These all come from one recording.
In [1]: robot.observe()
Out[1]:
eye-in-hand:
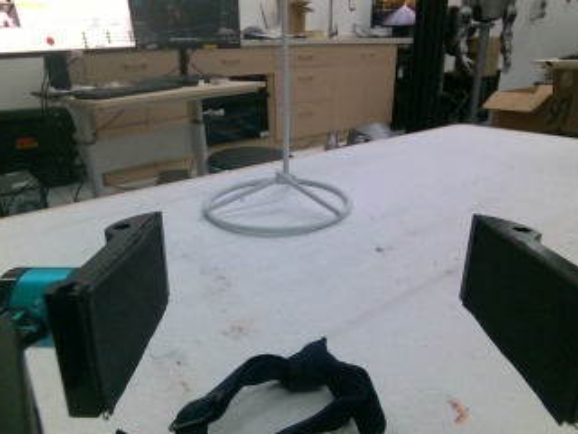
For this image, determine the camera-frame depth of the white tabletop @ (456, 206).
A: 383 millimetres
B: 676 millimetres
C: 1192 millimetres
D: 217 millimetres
A
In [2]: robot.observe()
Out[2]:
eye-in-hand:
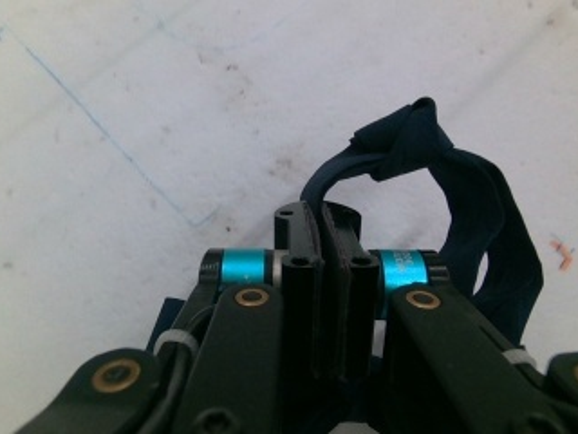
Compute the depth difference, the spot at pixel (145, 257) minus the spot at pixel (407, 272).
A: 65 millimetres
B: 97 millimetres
A
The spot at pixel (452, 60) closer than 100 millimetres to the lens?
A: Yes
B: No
B
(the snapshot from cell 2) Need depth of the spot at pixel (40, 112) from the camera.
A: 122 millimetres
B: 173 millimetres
B
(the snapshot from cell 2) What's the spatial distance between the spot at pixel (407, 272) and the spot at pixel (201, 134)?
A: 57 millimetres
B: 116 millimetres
B
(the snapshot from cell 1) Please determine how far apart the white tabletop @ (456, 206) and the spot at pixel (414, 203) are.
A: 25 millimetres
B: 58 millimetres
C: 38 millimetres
C
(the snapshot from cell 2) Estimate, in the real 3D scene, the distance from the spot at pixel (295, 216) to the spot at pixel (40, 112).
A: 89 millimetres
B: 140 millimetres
B
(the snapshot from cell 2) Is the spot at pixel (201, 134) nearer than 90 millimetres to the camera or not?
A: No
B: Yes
A
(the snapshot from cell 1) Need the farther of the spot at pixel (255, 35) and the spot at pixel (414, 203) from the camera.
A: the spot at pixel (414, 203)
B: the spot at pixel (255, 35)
B
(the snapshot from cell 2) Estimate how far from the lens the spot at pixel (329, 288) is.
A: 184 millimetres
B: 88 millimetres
B
